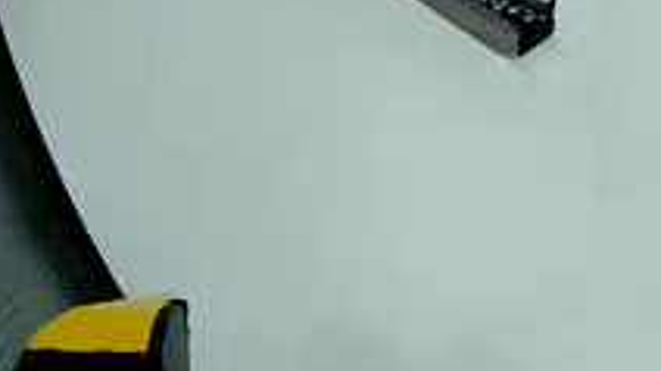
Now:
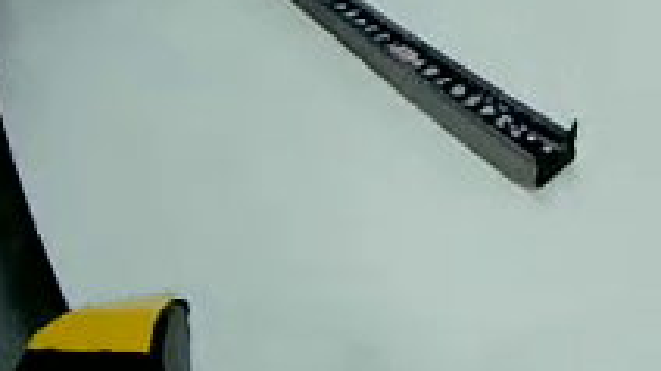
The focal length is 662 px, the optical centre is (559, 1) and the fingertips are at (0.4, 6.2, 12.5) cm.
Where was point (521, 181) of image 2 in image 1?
[503, 51]
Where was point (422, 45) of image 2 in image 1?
out of view
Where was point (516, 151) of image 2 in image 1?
[498, 22]
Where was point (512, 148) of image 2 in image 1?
[495, 20]
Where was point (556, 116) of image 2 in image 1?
out of view
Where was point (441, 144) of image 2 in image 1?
[426, 27]
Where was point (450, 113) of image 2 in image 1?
out of view
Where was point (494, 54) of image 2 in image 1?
out of view
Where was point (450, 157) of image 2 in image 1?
[435, 39]
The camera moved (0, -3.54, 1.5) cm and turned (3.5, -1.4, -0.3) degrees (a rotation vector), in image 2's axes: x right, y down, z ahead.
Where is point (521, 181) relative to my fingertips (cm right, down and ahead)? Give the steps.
Match in image 1: (503, 51)
Lens distortion: small
Without the rotation = (503, 51) rotated by (-3.5, 1.4, 0.3) degrees = (519, 92)
Parallax in y = 92 - 181 = -89 px
Pixels from centre = 92 - 1 = 91 px
Depth = (focal length * move down - pixels from centre * move ahead) / parallax = (662 * (-3.54) - 91 * 1.5) / (-89) = (-2343.48 - 136.5) / (-89) = -2479.98 / (-89) = 27.9 cm
Right of the camera: about -1.7 cm
Down from the camera: about 7.8 cm
From the fingertips = (right, down, depth) - fingertips = (-1.7, 7.8, 27.9) - (0.4, 6.2, 12.5) = (-2.1, 1.6, 15.4) cm
Between the fingers? no
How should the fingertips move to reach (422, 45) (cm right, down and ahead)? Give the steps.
Match in image 1: out of view, so can't triangulate
Estimated depth: about 33.7 cm
Right of the camera = (x - centre x) * depth / focal length = (422 - 559) * 33.7 / 662 = -7.0 cm
Down from the camera = (y - centre y) * depth / focal length = (45 - 1) * 33.7 / 662 = 2.2 cm
From the fingertips = (right, down, depth) - fingertips = (-7.0, 2.2, 33.7) - (0.4, 6.2, 12.5) = (-7.4, -4.0, 21.2) cm
Between the fingers? no
